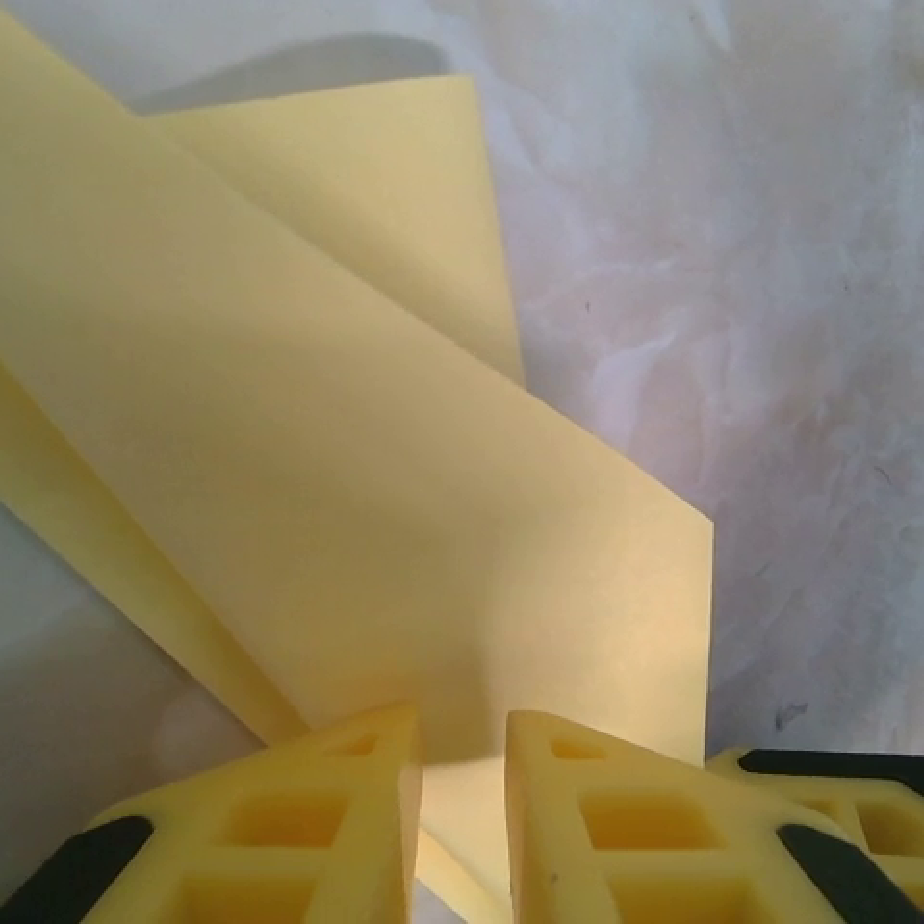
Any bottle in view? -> no
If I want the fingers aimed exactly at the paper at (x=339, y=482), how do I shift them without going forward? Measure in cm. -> 1.3 centimetres left; 3.6 centimetres up
